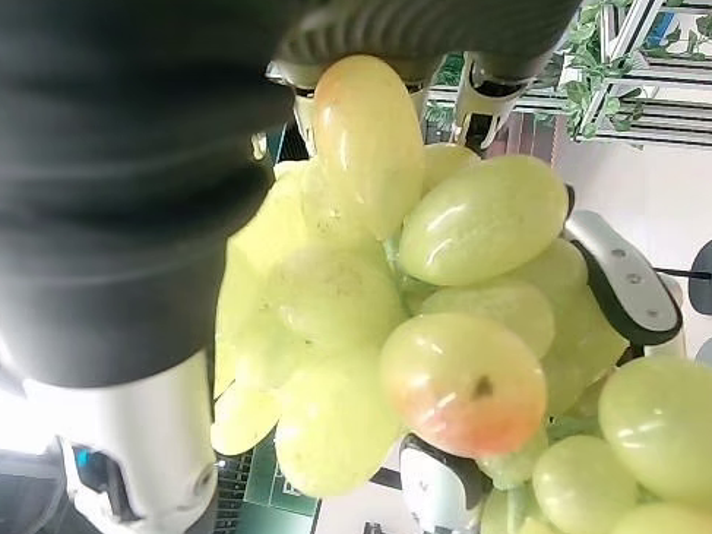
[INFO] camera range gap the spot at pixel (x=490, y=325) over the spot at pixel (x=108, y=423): 2 centimeters.
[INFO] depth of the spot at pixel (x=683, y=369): 8 centimeters.
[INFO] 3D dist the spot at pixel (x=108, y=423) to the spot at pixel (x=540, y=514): 8 centimeters.
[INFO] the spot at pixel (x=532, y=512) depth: 9 centimeters.
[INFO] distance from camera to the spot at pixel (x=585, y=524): 8 centimeters.
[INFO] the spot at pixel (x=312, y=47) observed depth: 8 centimeters.
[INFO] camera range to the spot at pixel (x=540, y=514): 9 centimeters.
